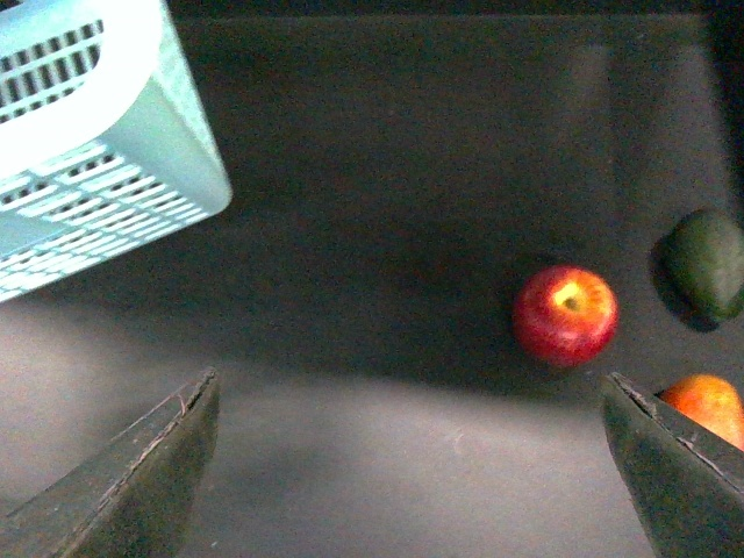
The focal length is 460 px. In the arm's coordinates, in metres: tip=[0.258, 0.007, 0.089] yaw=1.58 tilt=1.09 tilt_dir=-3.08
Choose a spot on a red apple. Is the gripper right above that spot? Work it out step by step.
Red apple: pixel (564, 316)
Spot straight below the gripper: (416, 524)
Error right in the image ≈ 0.123 m
Error up in the image ≈ 0.142 m
Image right, in the arm's axes = (cos(yaw), sin(yaw)) = (cos(1.58), sin(1.58)) = (-0.009, 1.000)
Image up, in the arm's axes = (-sin(yaw), cos(yaw)) = (-1.000, -0.009)
Move = error right · image right + error up · image up = 0.123 · (-0.009, 1.000) + 0.142 · (-1.000, -0.009) = (-0.143, 0.122) m
New position = tip + move = (0.258, 0.007) + (-0.143, 0.122) = (0.115, 0.129) m
Distance to move = √((-0.143)² + 0.122²) = 0.188 m
Lined up (within 0.02 m)? 0.188 ≥ 0.02, so no
